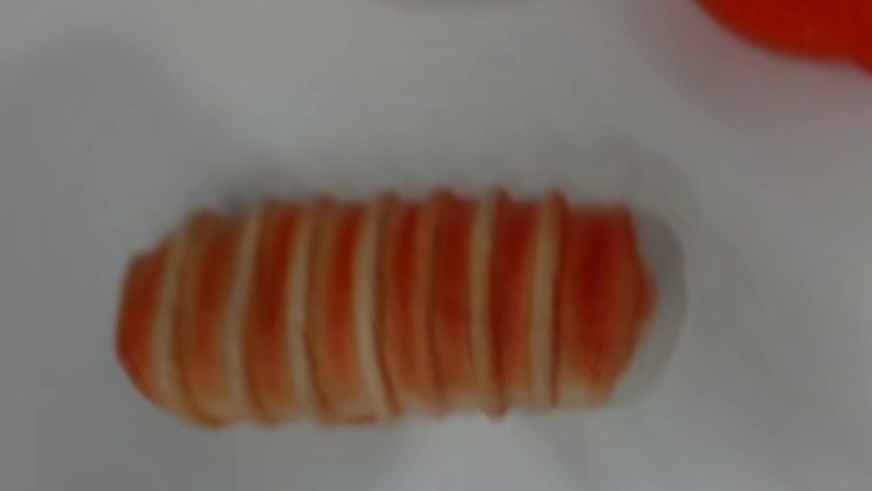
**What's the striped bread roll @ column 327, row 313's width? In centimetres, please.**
The true width of the striped bread roll @ column 327, row 313 is 5.7 centimetres.

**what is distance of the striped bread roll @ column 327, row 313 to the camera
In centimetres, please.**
In this image, the depth of the striped bread roll @ column 327, row 313 is roughly 24.3 centimetres.

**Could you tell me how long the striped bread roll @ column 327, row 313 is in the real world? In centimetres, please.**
The length of the striped bread roll @ column 327, row 313 is about 13.8 centimetres.

